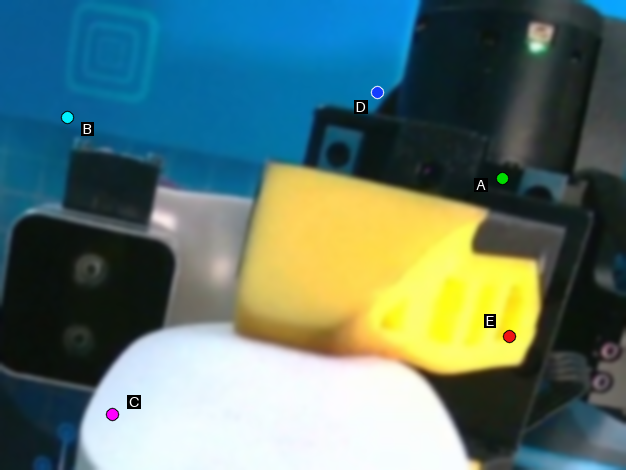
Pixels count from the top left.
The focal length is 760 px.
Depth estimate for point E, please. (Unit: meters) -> 0.133
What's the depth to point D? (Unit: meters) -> 0.644
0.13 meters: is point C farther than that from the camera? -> no
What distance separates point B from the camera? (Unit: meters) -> 0.658
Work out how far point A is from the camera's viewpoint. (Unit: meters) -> 0.178
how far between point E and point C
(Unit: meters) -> 0.081
